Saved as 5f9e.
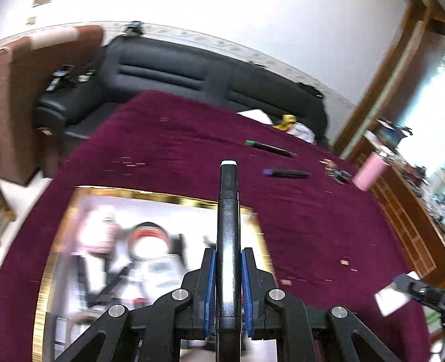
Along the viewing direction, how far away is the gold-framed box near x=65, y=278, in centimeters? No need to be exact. 15 cm
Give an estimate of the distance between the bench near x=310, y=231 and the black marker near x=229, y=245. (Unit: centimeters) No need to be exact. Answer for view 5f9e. 30 cm
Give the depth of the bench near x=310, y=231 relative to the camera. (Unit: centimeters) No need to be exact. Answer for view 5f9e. 36 cm
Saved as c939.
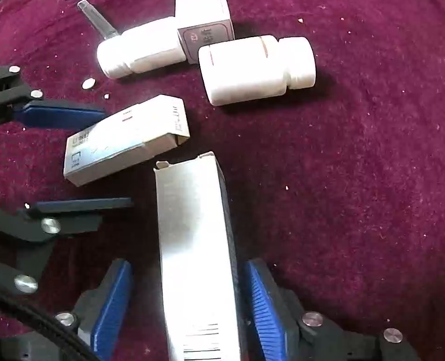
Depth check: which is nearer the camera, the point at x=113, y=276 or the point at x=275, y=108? The point at x=113, y=276
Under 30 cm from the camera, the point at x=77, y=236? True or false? True
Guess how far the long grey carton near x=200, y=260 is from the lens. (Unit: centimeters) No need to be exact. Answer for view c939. 11 cm
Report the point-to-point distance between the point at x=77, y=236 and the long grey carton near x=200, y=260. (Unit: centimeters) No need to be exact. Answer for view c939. 10 cm
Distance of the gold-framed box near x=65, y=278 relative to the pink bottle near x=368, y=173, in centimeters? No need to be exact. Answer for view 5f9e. 81 cm
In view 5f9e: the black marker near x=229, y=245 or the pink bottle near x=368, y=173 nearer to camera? The black marker
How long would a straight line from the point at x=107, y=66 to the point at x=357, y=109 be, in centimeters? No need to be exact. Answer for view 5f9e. 197 cm
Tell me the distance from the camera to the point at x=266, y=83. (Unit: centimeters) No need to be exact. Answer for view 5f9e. 137 cm
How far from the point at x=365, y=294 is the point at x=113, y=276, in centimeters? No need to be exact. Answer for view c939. 12 cm
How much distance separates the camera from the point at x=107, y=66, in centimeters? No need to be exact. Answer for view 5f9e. 112 cm
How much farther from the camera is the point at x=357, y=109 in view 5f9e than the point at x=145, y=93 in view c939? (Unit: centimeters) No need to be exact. 123 cm
